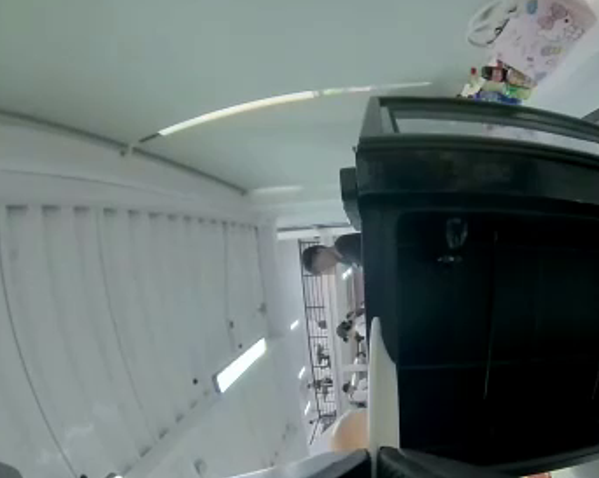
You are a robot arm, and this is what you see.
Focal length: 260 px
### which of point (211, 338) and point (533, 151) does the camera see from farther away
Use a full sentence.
When point (211, 338) and point (533, 151) are compared by camera distance, the farther is point (211, 338).

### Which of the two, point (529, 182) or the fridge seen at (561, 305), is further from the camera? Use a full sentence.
Comparing the fridge seen at (561, 305) and point (529, 182), the more distant object is the fridge seen at (561, 305).

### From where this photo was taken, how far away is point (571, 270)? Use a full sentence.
The distance between the camera and point (571, 270) comes out to 10.8 inches.

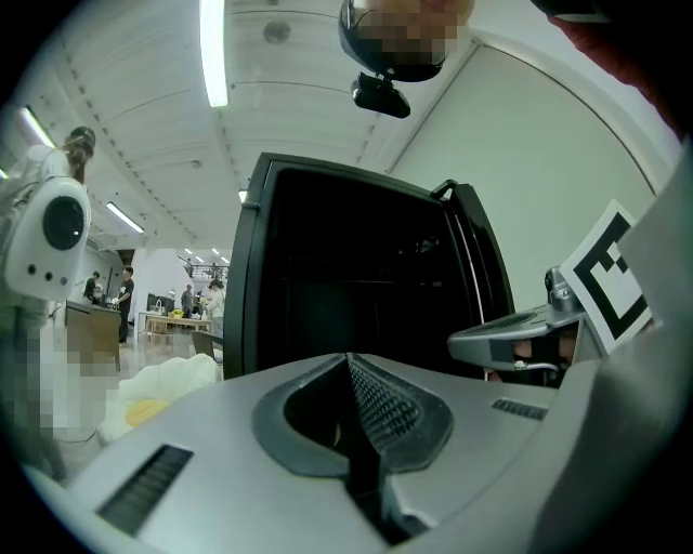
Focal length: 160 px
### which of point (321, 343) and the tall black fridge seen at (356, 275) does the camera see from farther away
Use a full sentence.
When point (321, 343) and the tall black fridge seen at (356, 275) are compared by camera distance, the farther is the tall black fridge seen at (356, 275).

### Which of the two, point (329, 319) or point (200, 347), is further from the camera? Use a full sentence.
Comparing point (200, 347) and point (329, 319), the more distant object is point (200, 347).

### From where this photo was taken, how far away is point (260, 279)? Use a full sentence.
The distance between the camera and point (260, 279) comes out to 6.9 inches.

